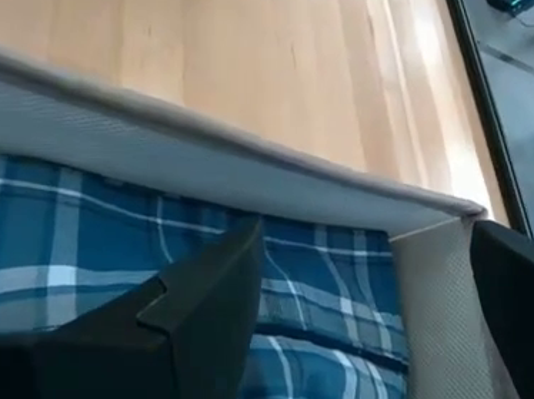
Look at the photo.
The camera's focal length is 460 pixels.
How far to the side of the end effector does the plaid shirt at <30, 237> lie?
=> Centering the tool tip on the plaid shirt at <30, 237> calls for a sideways translation of 87 mm to the left.
